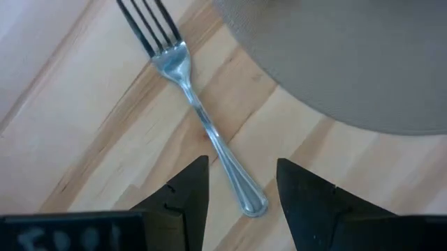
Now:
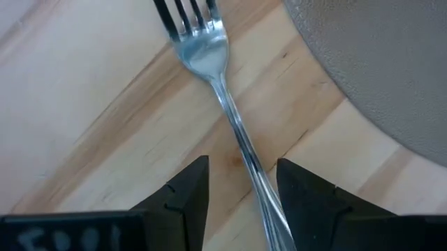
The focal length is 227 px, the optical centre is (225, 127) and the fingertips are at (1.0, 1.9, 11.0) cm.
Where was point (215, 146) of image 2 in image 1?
[188, 128]
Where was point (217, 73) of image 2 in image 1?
[184, 78]
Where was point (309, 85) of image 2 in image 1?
[250, 78]
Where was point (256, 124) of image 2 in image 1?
[216, 110]
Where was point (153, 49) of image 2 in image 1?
[139, 66]
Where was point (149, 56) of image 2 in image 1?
[137, 71]
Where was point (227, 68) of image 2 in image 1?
[191, 74]
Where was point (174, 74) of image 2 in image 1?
[156, 81]
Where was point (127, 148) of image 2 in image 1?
[129, 134]
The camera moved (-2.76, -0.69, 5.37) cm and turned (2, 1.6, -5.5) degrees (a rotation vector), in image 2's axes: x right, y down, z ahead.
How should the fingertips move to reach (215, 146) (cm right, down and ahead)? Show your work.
In image 1: (188, 128)
Lens distortion: small
Corrected for the turn = (188, 128) rotated by (-2, -1.6, 5.5) degrees = (181, 132)
Shift in x = 181 - 215 = -34 px
Pixels from centre = 181 - 225 = -44 px
Depth = (focal length · move right - pixels from centre · move ahead) / shift = (227 · (-2.76) - (-44) · 5.37) / (-34) = (-626.52 - (-236.28)) / (-34) = -390.24 / (-34) = 11.5 cm
Right of the camera = (x - centre x) · depth / focal length = (215 - 225) · 11.5 / 227 = -0.5 cm
Down from the camera = (y - centre y) · depth / focal length = (146 - 127) · 11.5 / 227 = 1.0 cm
Offset = (right, down, depth) - fingertips = (-0.5, 1.0, 11.5) - (1.0, 1.9, 11.0) = (-1.5, -0.9, 0.5) cm
If I closed now, would that point be between the fingertips? maybe
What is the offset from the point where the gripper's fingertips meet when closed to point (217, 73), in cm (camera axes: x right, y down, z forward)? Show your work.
In image 1: (184, 78)
Lens distortion: small
Corrected for the turn = (184, 78) rotated by (-2, -1.6, 5.5) degrees = (182, 82)
Shift in x = 182 - 217 = -35 px
Pixels from centre = 182 - 225 = -43 px
Depth = (focal length · move right - pixels from centre · move ahead) / shift = (227 · (-2.76) - (-43) · 5.37) / (-35) = (-626.52 - (-230.91)) / (-35) = -395.61 / (-35) = 11.3 cm
Right of the camera = (x - centre x) · depth / focal length = (217 - 225) · 11.3 / 227 = -0.4 cm
Down from the camera = (y - centre y) · depth / focal length = (73 - 127) · 11.3 / 227 = -2.7 cm
Offset = (right, down, depth) - fingertips = (-0.4, -2.7, 11.3) - (1.0, 1.9, 11.0) = (-1.4, -4.6, 0.3) cm
If I closed now, would that point be between the fingertips? no
